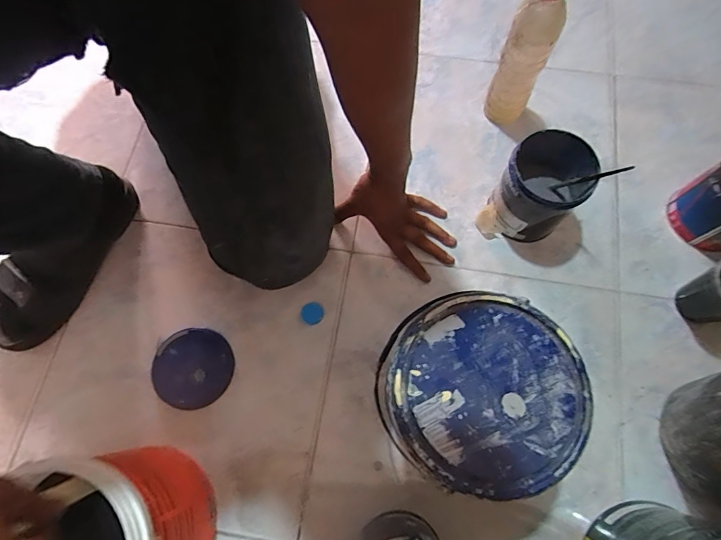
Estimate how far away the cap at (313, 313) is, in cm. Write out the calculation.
Opposite edges: (300, 313), (324, 313)
Real size ≈ 3.6 cm
Size in pixels = 324 - 300 = 24 px
Focal length ≈ 410 px
Depth = focal length * real size / size in pixels = 410 * 3.6 / 24 = 61.5 cm
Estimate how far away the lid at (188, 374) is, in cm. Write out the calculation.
Opposite edges: (150, 368), (235, 368)
Real size ≈ 11.9 cm
Size in pixels = 235 - 150 = 85 px
Depth = focal length * real size / size in pixels = 410 * 11.9 / 85 = 57.4 cm
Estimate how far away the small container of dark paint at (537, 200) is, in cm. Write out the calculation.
Opposite edges: (571, 133), (517, 241)
Real size ≈ 17.1 cm
Size in pixels = sqrt((571 - 517)^2 + (241 - 133)^2) = 121 px
Depth = focal length * real size / size in pixels = 410 * 17.1 / 121 = 57.9 cm
